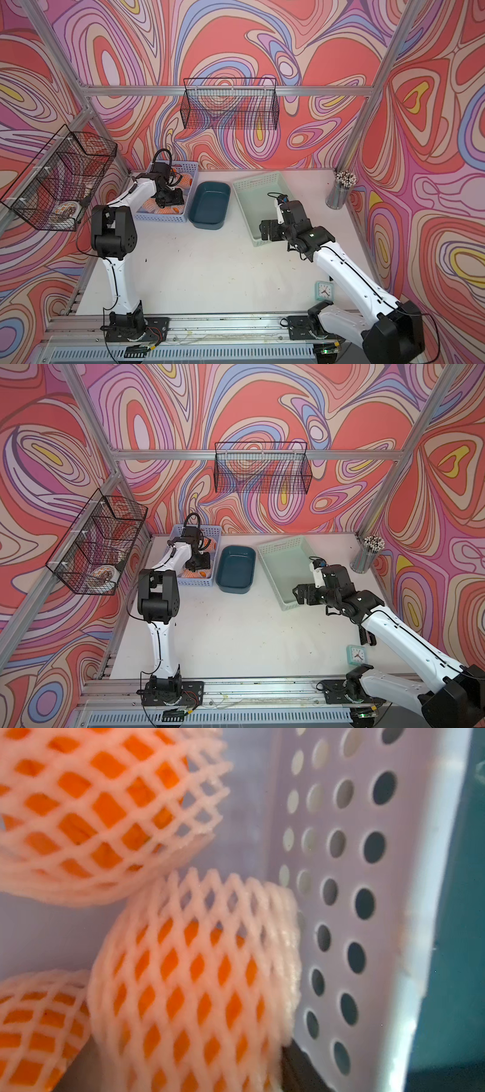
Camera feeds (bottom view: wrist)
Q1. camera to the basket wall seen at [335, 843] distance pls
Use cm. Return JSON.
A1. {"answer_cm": 10.1}

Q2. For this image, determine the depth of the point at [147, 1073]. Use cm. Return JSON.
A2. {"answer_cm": 7.0}

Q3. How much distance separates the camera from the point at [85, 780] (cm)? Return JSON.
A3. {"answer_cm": 6.3}

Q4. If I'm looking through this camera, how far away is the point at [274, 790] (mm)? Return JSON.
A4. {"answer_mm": 138}

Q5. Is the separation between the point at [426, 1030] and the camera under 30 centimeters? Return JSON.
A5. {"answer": true}

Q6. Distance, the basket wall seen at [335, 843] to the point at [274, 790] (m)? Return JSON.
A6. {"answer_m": 0.051}

